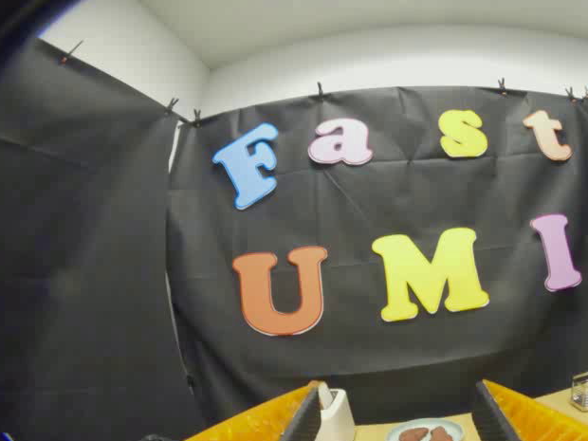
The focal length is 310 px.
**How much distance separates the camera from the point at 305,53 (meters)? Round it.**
1.66 m

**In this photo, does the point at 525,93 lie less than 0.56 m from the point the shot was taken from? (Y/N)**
N

